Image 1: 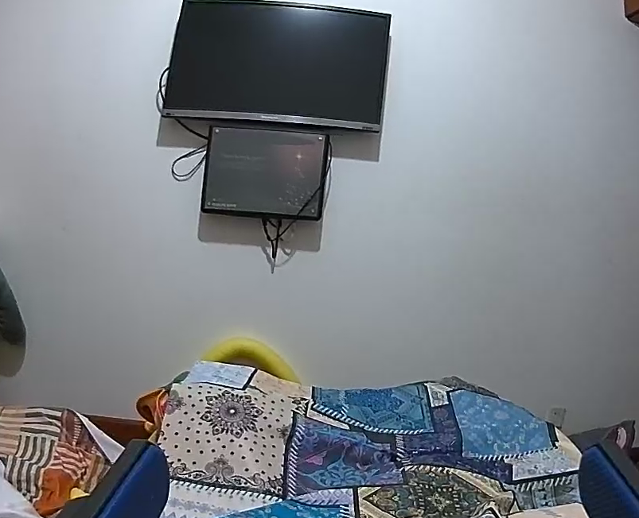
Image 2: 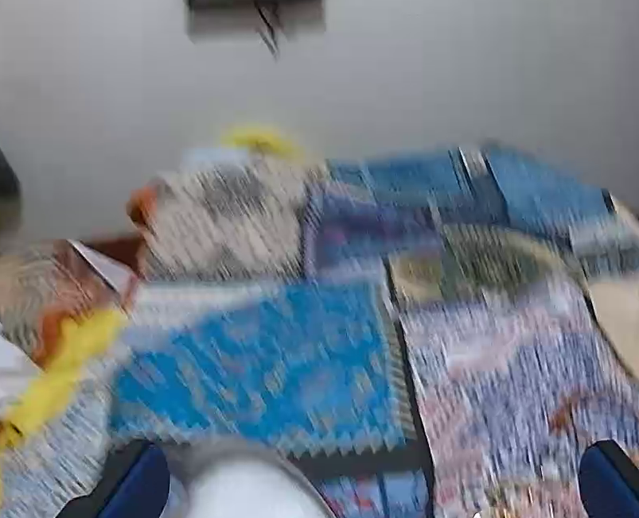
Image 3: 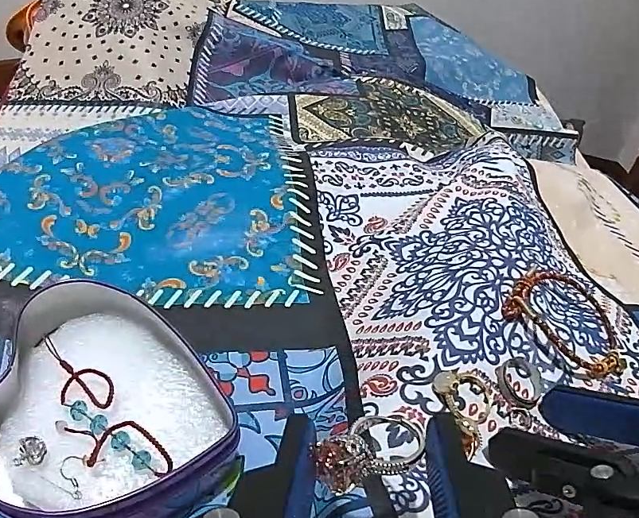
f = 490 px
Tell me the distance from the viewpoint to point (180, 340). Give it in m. 0.18 m
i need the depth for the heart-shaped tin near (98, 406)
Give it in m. 0.16 m
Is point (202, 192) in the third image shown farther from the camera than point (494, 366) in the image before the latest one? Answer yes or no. no
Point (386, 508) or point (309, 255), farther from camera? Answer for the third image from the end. point (309, 255)
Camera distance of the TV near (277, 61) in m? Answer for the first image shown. 1.55 m
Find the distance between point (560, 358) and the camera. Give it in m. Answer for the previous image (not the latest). 0.29 m
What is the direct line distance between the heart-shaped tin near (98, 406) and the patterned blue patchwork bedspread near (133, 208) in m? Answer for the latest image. 0.14 m
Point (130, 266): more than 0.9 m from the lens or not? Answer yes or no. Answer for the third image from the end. yes
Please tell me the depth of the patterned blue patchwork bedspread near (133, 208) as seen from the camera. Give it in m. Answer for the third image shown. 0.27 m
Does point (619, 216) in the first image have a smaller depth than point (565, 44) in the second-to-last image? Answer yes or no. no
